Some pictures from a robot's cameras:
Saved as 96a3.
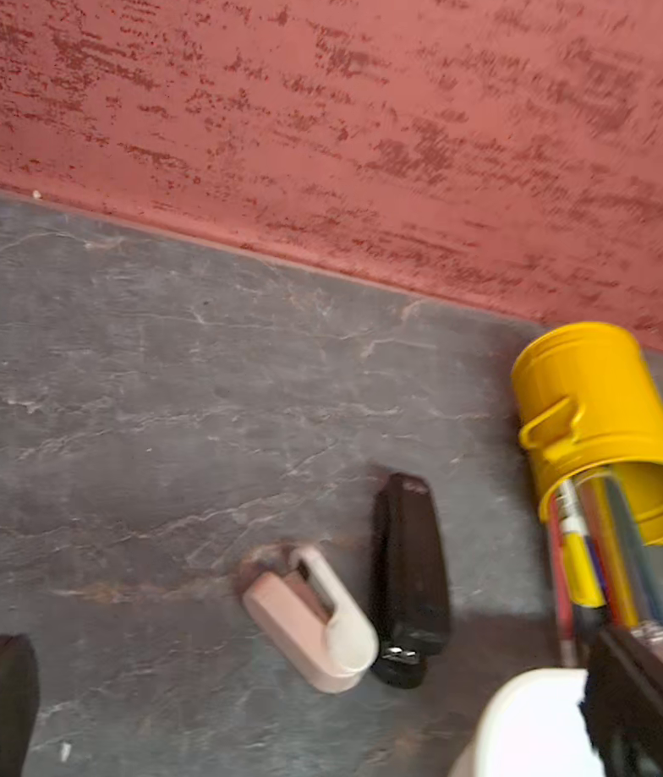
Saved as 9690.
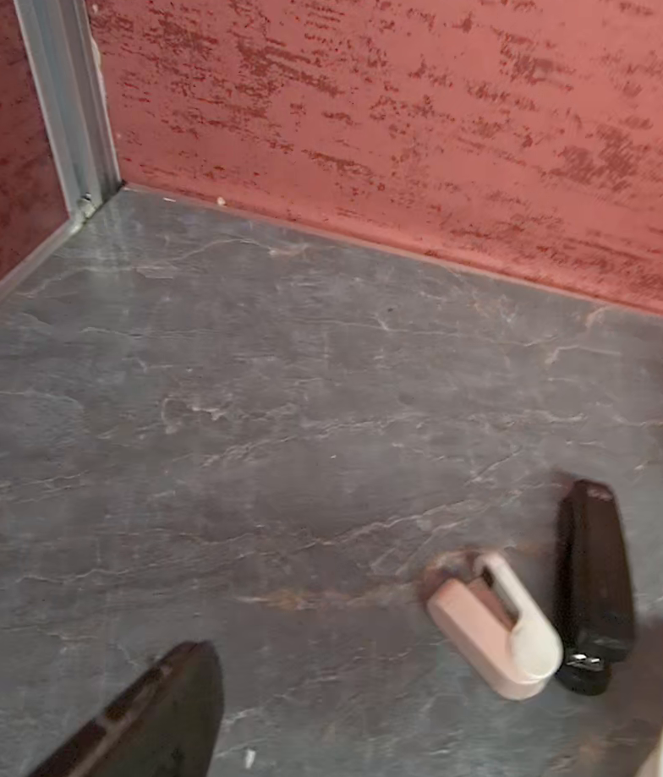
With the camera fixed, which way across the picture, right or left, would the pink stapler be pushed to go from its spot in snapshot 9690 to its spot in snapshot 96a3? Left
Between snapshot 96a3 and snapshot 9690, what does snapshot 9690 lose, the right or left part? Right
